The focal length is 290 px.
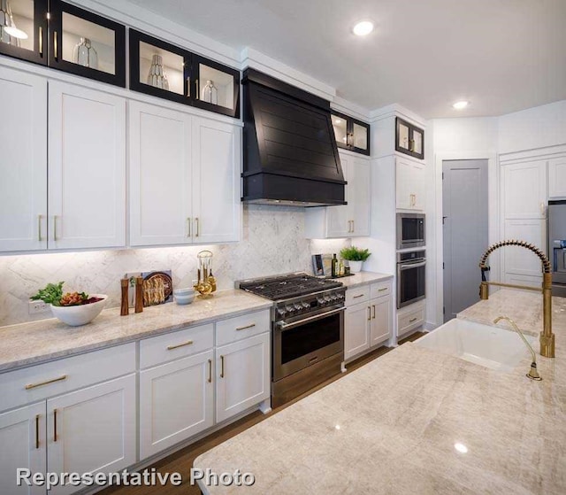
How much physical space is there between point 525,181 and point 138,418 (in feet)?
16.3

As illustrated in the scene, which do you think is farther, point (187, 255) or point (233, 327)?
point (187, 255)

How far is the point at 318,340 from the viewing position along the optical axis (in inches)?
109

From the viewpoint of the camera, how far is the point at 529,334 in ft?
5.28

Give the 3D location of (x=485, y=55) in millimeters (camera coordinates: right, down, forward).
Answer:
(1815, -1716, 2607)

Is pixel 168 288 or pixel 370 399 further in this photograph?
pixel 168 288

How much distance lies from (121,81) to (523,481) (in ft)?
8.63

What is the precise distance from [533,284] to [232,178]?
410 centimetres

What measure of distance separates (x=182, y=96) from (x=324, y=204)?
1.67 m

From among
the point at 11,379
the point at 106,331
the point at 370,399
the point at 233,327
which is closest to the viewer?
the point at 370,399

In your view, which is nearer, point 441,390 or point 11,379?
point 441,390

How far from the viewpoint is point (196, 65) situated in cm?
229

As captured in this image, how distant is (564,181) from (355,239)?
258cm

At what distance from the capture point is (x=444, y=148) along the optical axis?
421 cm

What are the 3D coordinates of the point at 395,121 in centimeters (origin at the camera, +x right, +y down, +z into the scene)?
(141, -157, 366)

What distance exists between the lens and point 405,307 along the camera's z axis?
389cm

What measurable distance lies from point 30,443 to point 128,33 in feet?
8.10

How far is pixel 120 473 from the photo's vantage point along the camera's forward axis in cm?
175

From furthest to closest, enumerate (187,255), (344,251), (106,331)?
(344,251), (187,255), (106,331)

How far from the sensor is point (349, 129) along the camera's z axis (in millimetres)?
3590

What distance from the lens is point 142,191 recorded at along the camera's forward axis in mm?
2039

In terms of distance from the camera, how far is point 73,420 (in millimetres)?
1529

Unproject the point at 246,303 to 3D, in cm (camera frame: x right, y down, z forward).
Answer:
(-29, 44, 231)
